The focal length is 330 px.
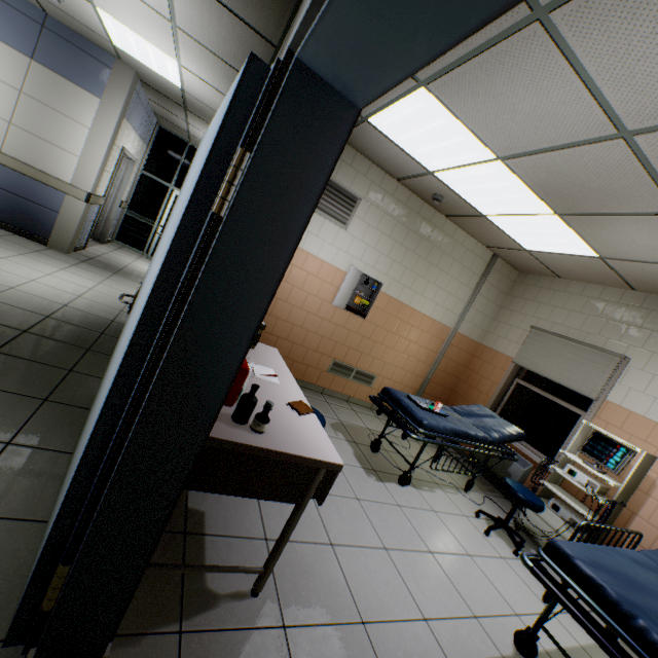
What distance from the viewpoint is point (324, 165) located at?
90 cm

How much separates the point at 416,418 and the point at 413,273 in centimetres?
258

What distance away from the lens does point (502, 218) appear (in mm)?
4129

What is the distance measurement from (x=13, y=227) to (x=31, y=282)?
7.97ft

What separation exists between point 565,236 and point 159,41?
5366 mm

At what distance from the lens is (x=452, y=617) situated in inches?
86.2

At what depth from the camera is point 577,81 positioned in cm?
192

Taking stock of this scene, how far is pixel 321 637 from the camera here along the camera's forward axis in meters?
1.66

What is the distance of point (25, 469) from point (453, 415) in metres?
4.01

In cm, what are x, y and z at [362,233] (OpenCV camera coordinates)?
(47, -135, 466)

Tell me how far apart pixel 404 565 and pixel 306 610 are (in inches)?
38.7

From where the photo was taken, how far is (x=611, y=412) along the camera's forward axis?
4082 mm

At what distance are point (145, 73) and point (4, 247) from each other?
3.46 metres

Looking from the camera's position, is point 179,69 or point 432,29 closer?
point 432,29

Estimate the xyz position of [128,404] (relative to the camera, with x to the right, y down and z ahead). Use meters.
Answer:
(-0.62, 0.23, 1.01)

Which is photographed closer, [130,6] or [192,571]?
[192,571]

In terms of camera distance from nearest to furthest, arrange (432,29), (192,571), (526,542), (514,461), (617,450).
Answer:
(432,29), (192,571), (617,450), (526,542), (514,461)

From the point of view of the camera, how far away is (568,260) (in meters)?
4.40

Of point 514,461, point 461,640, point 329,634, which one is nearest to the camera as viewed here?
point 329,634

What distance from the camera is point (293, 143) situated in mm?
860

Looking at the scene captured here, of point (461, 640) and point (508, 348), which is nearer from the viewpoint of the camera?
point (461, 640)

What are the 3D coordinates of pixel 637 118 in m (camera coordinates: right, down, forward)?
(1.84, -1.25, 1.96)

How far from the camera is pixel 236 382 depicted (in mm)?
1067
